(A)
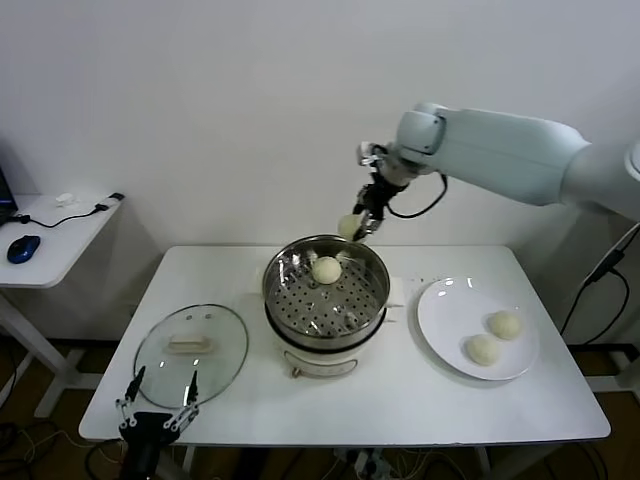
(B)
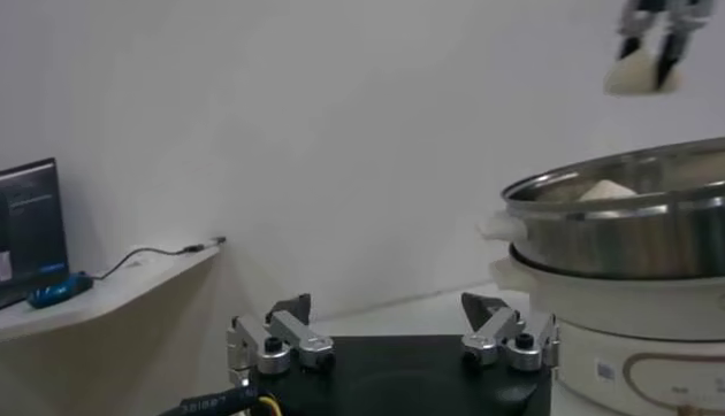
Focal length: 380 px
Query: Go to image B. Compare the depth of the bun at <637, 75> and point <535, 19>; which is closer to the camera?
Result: the bun at <637, 75>
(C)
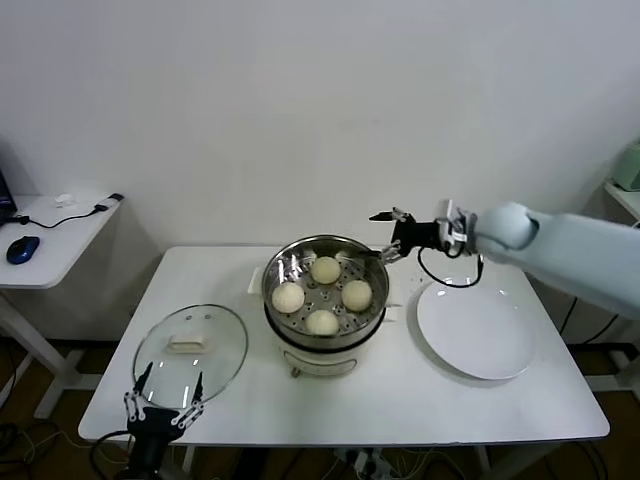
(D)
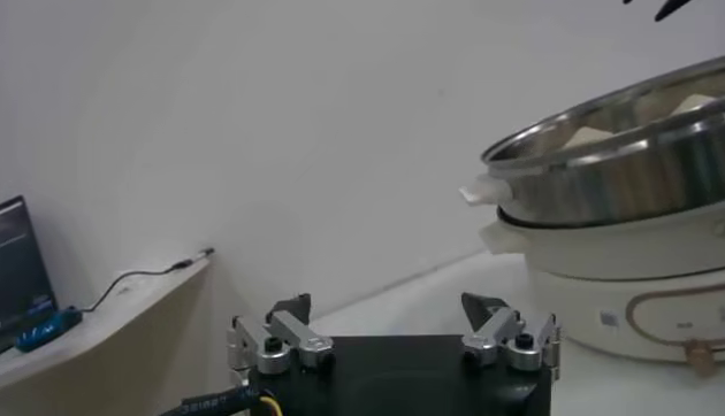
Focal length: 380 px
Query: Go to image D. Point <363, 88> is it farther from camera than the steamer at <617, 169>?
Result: yes
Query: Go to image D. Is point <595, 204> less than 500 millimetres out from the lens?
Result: yes
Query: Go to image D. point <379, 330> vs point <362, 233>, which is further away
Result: point <362, 233>
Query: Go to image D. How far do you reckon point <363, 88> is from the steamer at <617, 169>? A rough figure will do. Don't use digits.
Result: five hundred five millimetres
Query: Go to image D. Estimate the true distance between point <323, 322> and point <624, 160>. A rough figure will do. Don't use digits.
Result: six hundred one millimetres
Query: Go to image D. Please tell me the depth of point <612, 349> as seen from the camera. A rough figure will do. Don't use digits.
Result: three hundred forty-eight millimetres
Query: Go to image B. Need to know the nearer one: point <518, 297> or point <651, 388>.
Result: point <651, 388>
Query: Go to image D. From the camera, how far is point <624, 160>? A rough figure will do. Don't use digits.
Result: two hundred eighty-three millimetres
